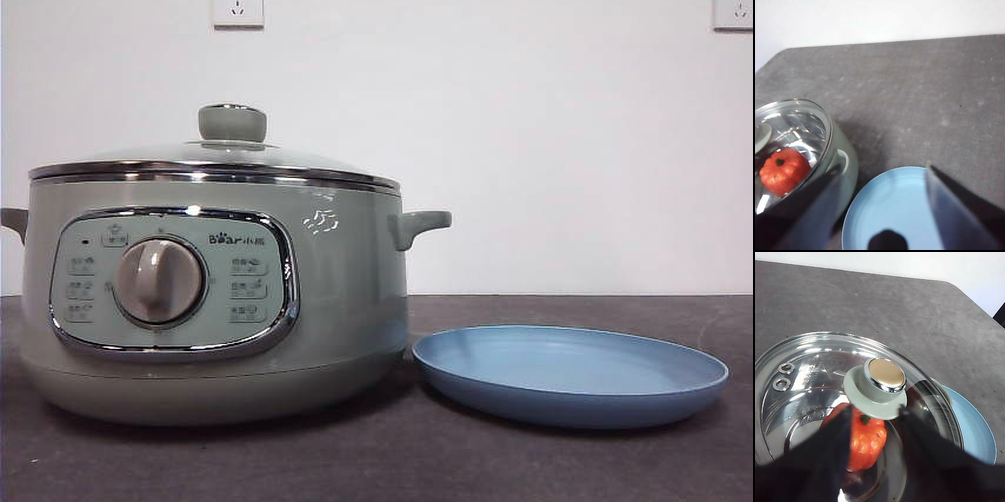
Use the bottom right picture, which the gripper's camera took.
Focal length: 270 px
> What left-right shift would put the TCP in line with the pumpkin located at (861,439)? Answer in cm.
Probably 1.6cm to the left.
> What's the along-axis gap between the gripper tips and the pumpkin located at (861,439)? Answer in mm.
Approximately 142mm.
